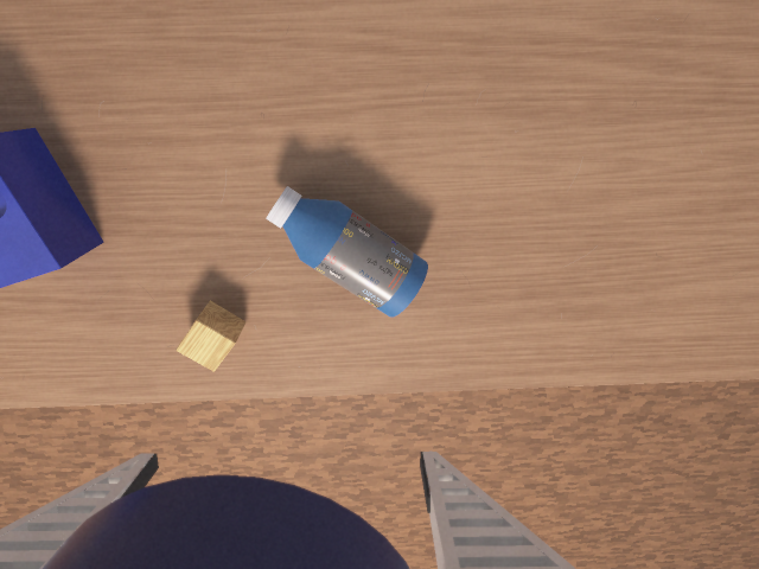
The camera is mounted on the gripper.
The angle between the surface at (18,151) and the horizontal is 90°.
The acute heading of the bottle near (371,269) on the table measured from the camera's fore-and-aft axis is 51°.
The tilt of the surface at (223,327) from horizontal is 89°.
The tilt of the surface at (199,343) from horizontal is 0°.
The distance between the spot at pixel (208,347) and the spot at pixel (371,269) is 16 centimeters.
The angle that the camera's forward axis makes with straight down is 24°.
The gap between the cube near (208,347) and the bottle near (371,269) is 9 centimeters.
